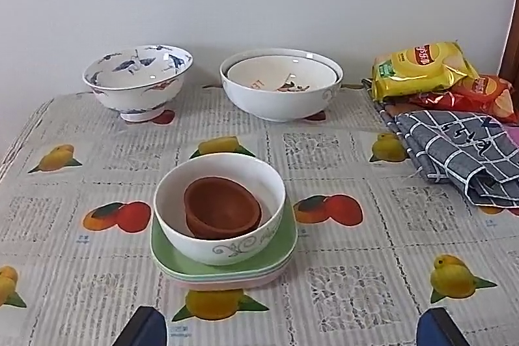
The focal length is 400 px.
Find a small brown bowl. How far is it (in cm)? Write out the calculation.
Pixel: (220, 209)
Endpoints: (184, 208), (260, 208)
Size in the image = 260 - 184 = 76 px
True size ~ 7.3 cm
Depth = focal length * true size / size in the image = 400 * 7.3 / 76 = 38.4 cm
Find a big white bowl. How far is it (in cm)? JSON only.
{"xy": [310, 71], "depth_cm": 67.6}
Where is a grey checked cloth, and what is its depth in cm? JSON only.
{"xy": [452, 153], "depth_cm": 48.2}
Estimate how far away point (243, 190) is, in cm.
39.2
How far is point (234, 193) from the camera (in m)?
0.39
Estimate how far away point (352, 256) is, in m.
0.42
